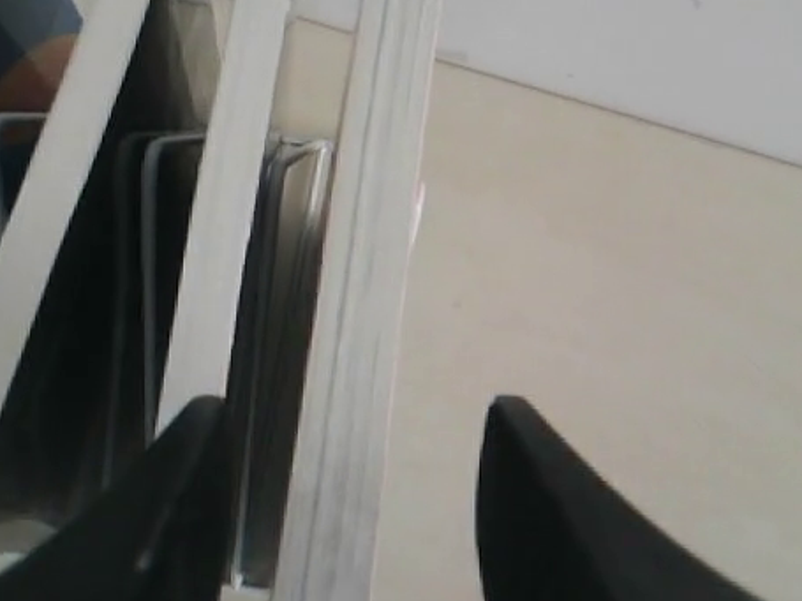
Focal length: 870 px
Operator: Let me know the depth of the outermost book at (371, 282).
A) 509 mm
B) 89 mm
C) 285 mm
D) 159 mm
Robot: D
Operator: Vertical offset of the outermost book at (371, 282) w.r.t. gripper axis, end-effector frame.
Robot: Up: 7 mm.
